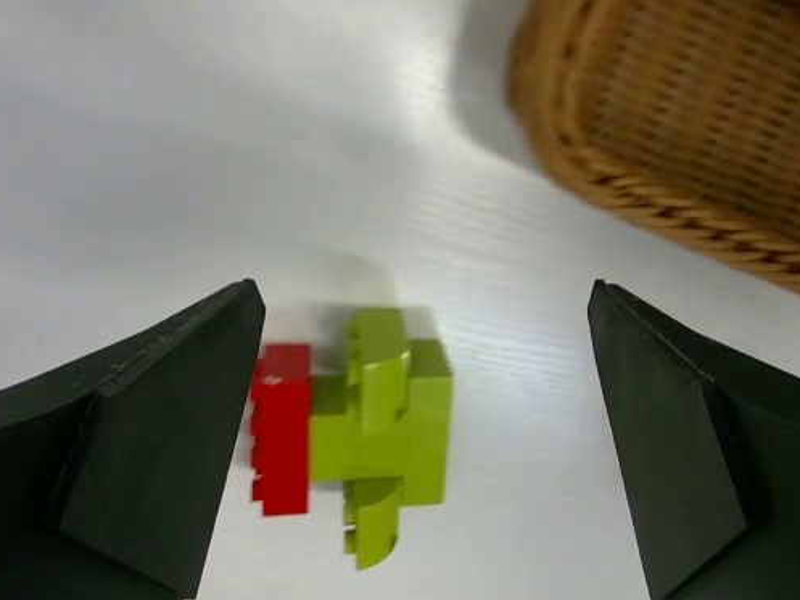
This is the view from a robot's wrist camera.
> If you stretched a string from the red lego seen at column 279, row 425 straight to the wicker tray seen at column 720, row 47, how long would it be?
23.6 cm
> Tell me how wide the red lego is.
2.2 cm
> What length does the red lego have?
6.9 cm
